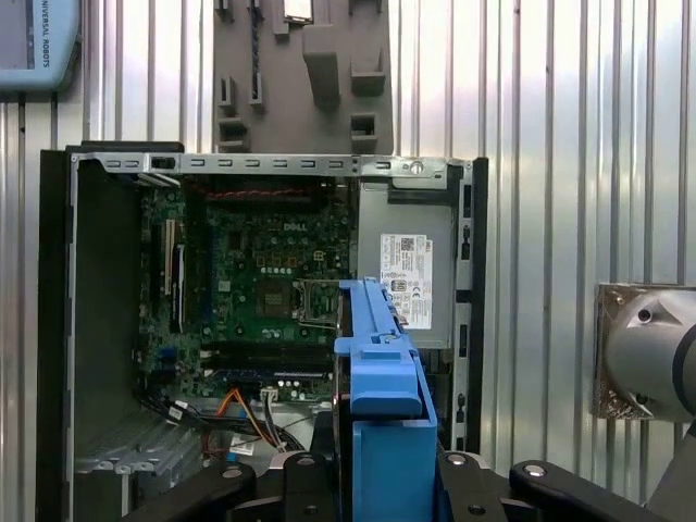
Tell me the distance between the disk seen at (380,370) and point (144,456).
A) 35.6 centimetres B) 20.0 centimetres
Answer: A)
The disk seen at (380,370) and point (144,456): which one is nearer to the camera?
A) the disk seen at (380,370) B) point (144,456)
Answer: A)
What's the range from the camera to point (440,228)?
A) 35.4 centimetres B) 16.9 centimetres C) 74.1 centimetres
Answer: A)
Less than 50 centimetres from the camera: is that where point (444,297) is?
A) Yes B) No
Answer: A)
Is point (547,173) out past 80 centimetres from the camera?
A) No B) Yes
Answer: A)
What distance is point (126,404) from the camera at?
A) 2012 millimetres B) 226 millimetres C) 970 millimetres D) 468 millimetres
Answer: D)
